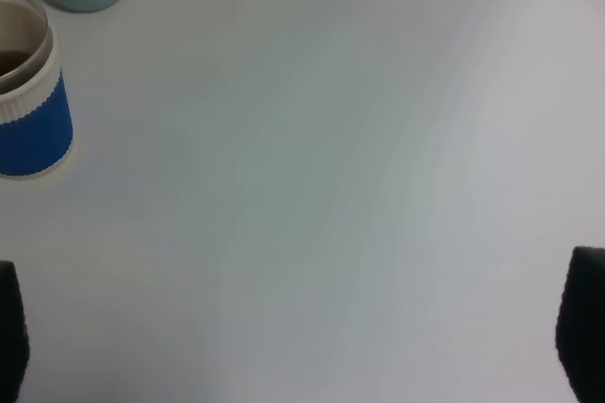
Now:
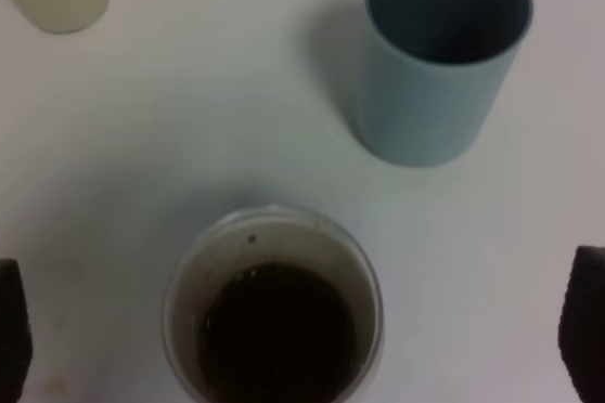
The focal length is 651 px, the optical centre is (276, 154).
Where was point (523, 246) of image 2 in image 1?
[181, 38]
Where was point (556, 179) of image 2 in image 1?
[197, 1]
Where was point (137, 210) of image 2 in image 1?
out of view
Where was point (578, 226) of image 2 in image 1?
[213, 22]
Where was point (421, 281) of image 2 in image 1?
[120, 70]
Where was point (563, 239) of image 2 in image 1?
[205, 30]
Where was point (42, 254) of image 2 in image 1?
out of view
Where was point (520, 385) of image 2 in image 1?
[191, 105]
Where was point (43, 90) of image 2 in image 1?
out of view
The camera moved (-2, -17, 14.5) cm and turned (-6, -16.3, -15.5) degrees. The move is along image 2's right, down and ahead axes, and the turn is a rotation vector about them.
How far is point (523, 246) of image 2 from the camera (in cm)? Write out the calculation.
Match in image 1: (181, 38)
Lens distortion: small
Without the rotation = (181, 38) rotated by (6, 16.3, 15.5) degrees = (411, -31)
Shift in y = -31 - 246 = -277 px
Pixels from centre = -31 - 154 = -185 px
Depth = (focal length * move down - pixels from centre * move ahead) / shift = (651 * (-17) - (-185) * 14.5) / (-277) = (-11067 - (-2682.5)) / (-277) = -8384.5 / (-277) = 30.3 cm
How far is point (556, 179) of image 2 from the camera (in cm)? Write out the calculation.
Match in image 1: (197, 1)
Lens distortion: small
Without the rotation = (197, 1) rotated by (6, 16.3, 15.5) degrees = (438, -66)
Shift in y = -66 - 179 = -245 px
Pixels from centre = -66 - 154 = -220 px
Depth = (focal length * move down - pixels from centre * move ahead) / shift = (651 * (-17) - (-220) * 14.5) / (-245) = (-11067 - (-3190)) / (-245) = -7877 / (-245) = 32.2 cm
